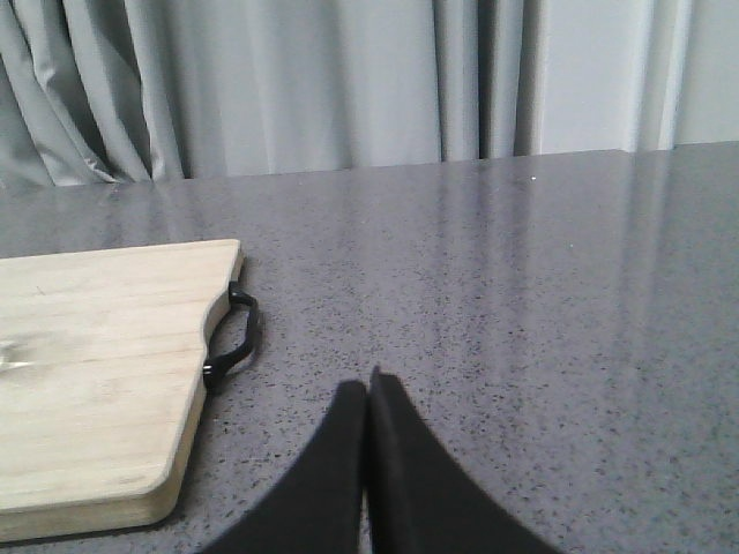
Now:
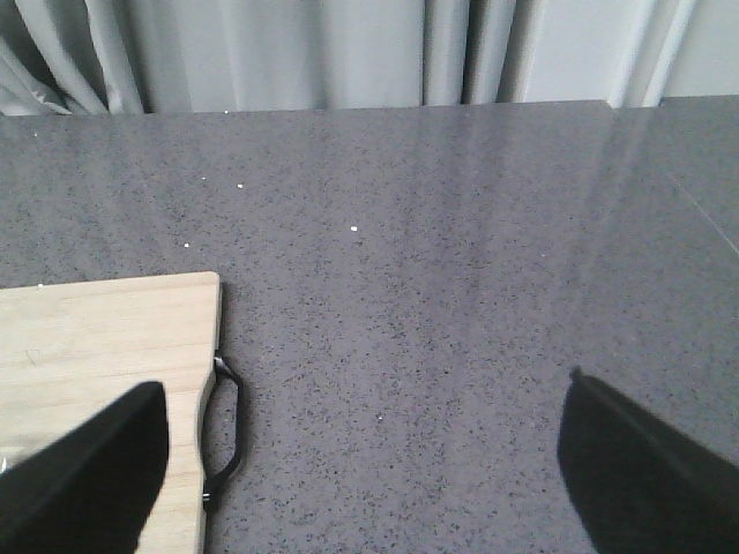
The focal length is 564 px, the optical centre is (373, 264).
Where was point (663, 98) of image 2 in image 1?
[676, 145]
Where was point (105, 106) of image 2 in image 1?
[149, 173]
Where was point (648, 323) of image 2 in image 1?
[698, 260]
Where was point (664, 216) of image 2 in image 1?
[697, 202]
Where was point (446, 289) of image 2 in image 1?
[474, 251]
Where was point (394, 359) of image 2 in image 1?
[421, 292]
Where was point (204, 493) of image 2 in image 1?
[206, 365]
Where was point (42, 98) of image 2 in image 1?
[93, 165]
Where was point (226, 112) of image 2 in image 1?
[259, 174]
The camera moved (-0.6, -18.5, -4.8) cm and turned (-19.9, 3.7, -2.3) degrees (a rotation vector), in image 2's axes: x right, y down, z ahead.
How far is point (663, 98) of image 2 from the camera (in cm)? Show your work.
Same point in image 1: (676, 145)
Lens distortion: small
Corrected for the turn = (676, 145) rotated by (19.9, -3.7, 2.3) degrees = (679, -63)
Parallax in y = -63 - 98 = -161 px
Pixels from centre = -63 - 264 = -327 px
Depth = (focal length × move down - pixels from centre × move ahead) / parallax = (564 × (-18.5) - (-327) × (-4.8)) / (-161) = (-10434 - 1569.6) / (-161) = -12003.6 / (-161) = 74.6 cm
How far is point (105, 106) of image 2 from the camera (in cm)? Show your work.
Same point in image 1: (149, 173)
Lens distortion: small
Corrected for the turn = (149, 173) rotated by (19.9, -3.7, 2.3) degrees = (80, -68)
Parallax in y = -68 - 106 = -174 px
Pixels from centre = -68 - 264 = -332 px
Depth = (focal length × move down - pixels from centre × move ahead) / parallax = (564 × (-18.5) - (-332) × (-4.8)) / (-174) = (-10434 - 1593.6) / (-174) = -12027.6 / (-174) = 69.1 cm
